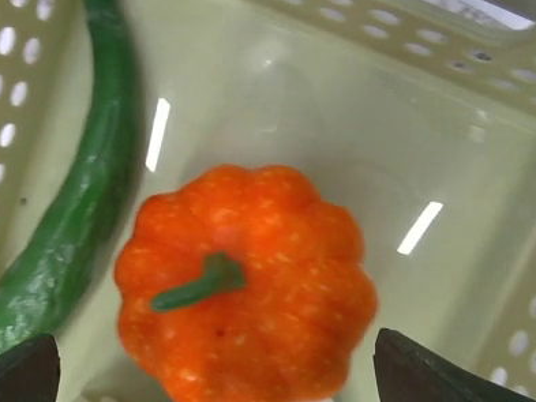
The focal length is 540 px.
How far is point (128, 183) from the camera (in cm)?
19.4
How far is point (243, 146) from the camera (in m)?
0.20
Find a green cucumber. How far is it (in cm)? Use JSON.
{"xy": [37, 292], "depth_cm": 18.9}
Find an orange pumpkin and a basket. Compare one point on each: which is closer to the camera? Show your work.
Orange pumpkin: pixel (250, 297), depth ≈ 15.0 cm
Basket: pixel (523, 141), depth ≈ 18.9 cm
Compare the depths: 15.0 < 18.9
Answer: orange pumpkin
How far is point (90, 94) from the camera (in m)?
0.20
